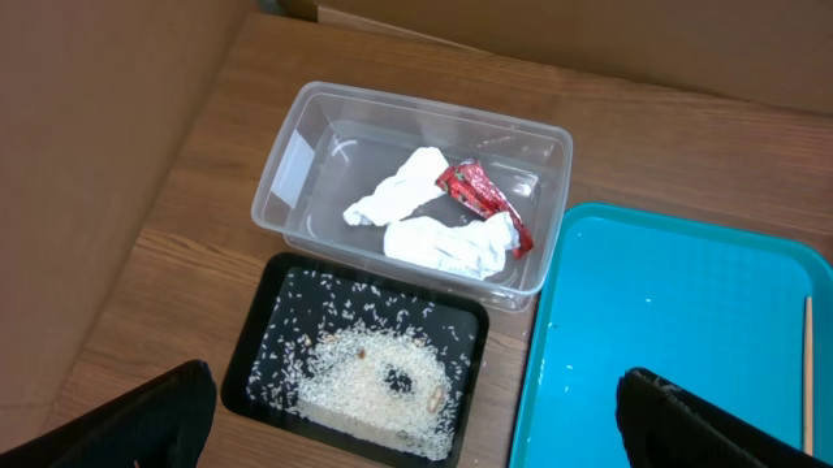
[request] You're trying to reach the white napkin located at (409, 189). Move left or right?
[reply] left
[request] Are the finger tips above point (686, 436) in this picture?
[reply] yes
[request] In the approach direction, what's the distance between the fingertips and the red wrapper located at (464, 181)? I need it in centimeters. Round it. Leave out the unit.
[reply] 42
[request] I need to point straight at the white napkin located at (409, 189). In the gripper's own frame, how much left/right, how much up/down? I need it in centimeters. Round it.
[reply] left by 1; down by 11
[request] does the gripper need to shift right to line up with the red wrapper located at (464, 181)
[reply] yes
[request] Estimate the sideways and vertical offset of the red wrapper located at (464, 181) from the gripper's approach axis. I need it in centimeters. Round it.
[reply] right by 5; down by 10
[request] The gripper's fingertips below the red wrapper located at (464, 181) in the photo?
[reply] yes
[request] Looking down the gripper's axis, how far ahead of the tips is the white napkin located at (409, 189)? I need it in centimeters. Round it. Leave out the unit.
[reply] 42
